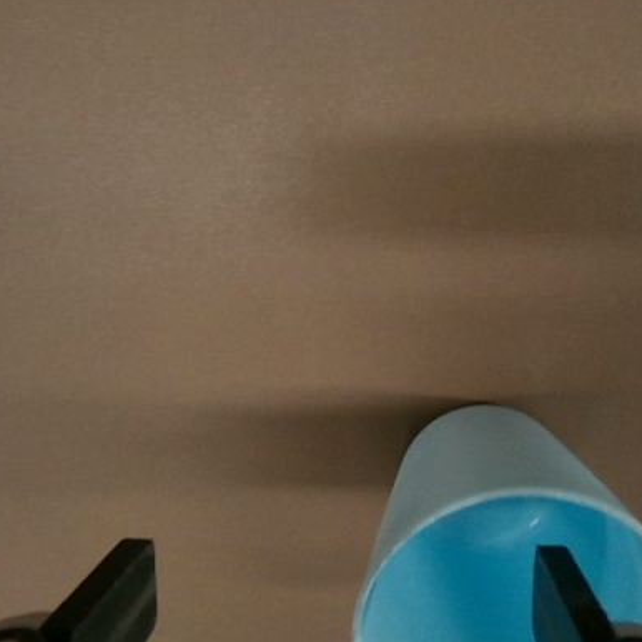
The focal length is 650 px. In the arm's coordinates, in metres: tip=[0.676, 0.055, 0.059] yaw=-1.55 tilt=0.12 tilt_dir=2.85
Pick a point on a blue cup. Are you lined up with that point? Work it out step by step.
Blue cup: at (514, 576)
Spot straight below the gripper: (362, 475)
Error right in the picture ≈ 0.051 m
Error up in the picture ≈ -0.031 m
Picture right, in the arm's axes = (cos(yaw), sin(yaw)) = (cos(-1.55), sin(-1.55)) = (0.021, -1.000)
Picture up, in the arm's axes = (-sin(yaw), cos(yaw)) = (1.000, 0.021)
Move = error right × picture right + error up × picture up = 0.051 × (0.021, -1.000) + (-0.031) × (1.000, 0.021) = (-0.030, -0.052) m
New position = tip + move = (0.676, 0.055) + (-0.030, -0.052) = (0.646, 0.003) m
Length of the move = √((-0.030)² + (-0.052)²) = 0.060 m
Lined up (within 0.02 m)? 0.060 ≥ 0.02, so no
